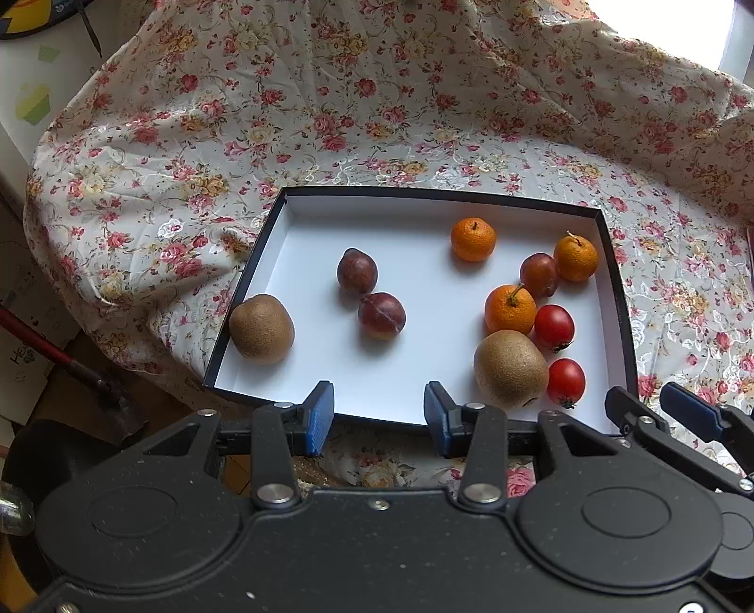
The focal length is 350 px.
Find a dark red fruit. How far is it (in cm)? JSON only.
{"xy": [381, 311], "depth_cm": 26.8}
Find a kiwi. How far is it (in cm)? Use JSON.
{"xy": [260, 324], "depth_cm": 25.7}
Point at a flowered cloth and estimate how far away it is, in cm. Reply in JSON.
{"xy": [160, 171], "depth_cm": 34.0}
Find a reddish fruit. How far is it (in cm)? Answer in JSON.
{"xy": [553, 324], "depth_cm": 25.2}
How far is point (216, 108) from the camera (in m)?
0.350
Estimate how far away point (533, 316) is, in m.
0.258
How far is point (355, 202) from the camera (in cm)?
34.5
